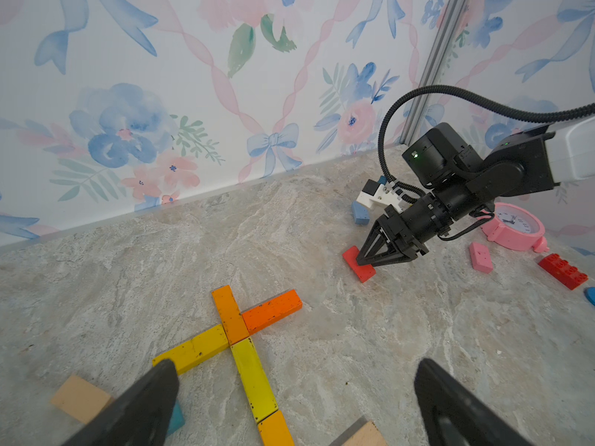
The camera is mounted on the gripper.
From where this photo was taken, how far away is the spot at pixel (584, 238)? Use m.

Somewhere near 0.564m.

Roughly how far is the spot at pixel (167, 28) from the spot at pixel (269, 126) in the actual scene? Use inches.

About 9.8in, straight-line.

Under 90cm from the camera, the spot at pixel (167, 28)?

yes

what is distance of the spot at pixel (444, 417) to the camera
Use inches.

About 3.0in from the camera.

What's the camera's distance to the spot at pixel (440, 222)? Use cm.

It's 36.5cm away.

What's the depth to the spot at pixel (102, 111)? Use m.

Looks like 0.418m.

